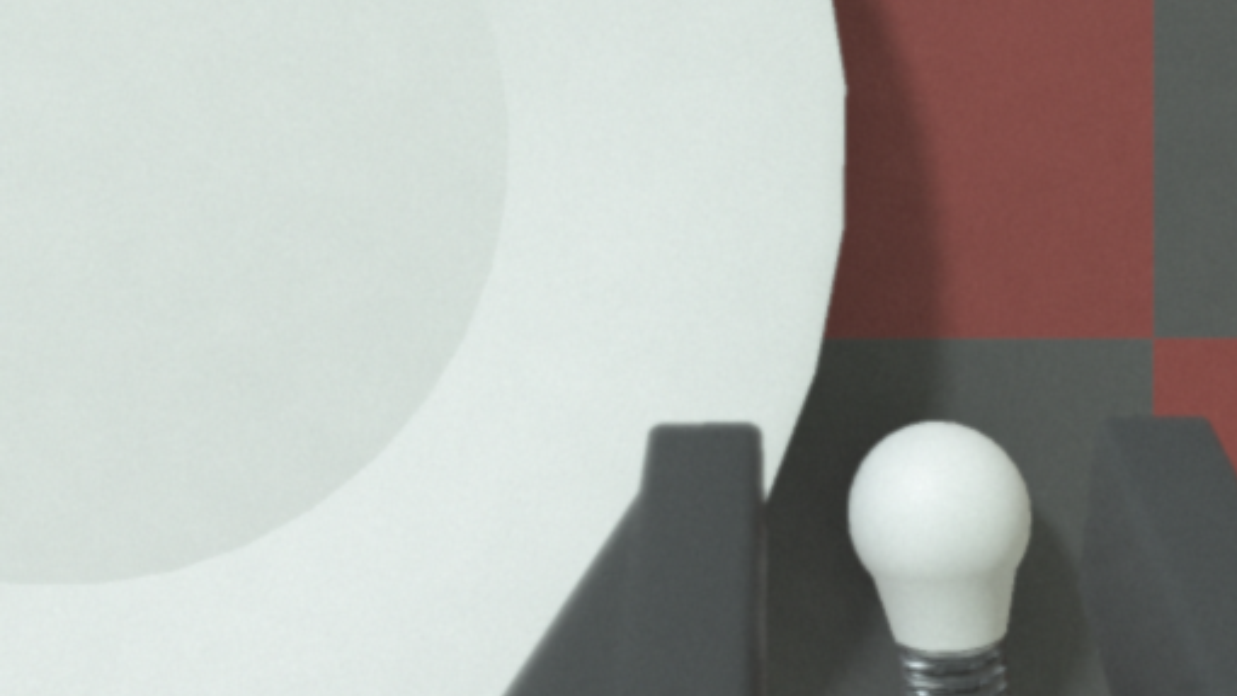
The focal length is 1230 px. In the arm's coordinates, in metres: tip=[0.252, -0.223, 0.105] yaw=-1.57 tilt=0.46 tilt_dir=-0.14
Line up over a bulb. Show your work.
Bulb: at (944, 580)
Going straight down, the gripper lands at: (835, 386)
Gap right in the picture: about 0.010 m
Gap up in the picture: about -0.020 m
Picture right, in the arm's axes = (cos(yaw), sin(yaw)) = (cos(-1.57), sin(-1.57)) = (0.001, -1.000)
Picture up, in the arm's axes = (-sin(yaw), cos(yaw)) = (1.000, 0.001)
Move = gap right * picture right + gap up * picture up = 0.010 * (0.001, -1.000) + (-0.020) * (1.000, 0.001) = (-0.020, -0.010) m
Goal = tip + move = (0.252, -0.223) + (-0.020, -0.010) = (0.232, -0.233) m
Distance to move = sqrt((-0.020)^2 + (-0.010)^2) = 0.022 m
Lined up before the move (within 0.02 m)? 0.022 >= 0.02, so no
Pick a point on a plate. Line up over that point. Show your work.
Plate: at (374, 161)
Going straight down, the gripper lands at: (835, 386)
Gap right in the picture: about -0.060 m
Gap up in the picture: about 0.031 m
Picture right, in the arm's axes = (cos(yaw), sin(yaw)) = (cos(-1.57), sin(-1.57)) = (0.001, -1.000)
Picture up, in the arm's axes = (-sin(yaw), cos(yaw)) = (1.000, 0.001)
Move = gap right * picture right + gap up * picture up = -0.060 * (0.001, -1.000) + 0.031 * (1.000, 0.001) = (0.031, 0.060) m
Goal = tip + move = (0.252, -0.223) + (0.031, 0.060) = (0.283, -0.163) m
Distance to move = sqrt(0.031^2 + 0.060^2) = 0.068 m
Lined up before the move (within 0.02 m)? 0.068 >= 0.02, so no
